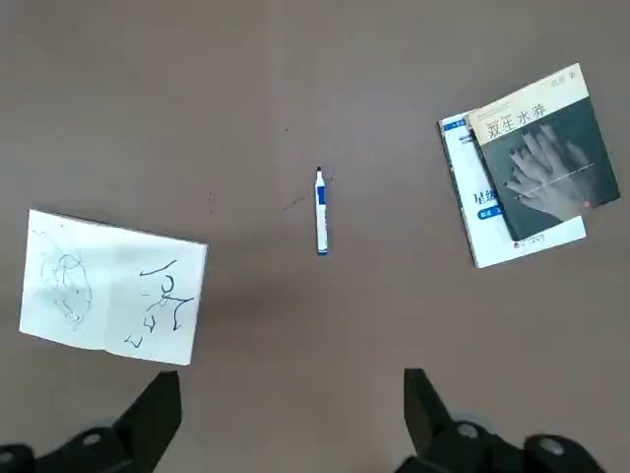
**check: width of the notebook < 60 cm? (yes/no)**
Yes

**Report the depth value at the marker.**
~59.4 cm

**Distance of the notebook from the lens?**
~61.9 cm

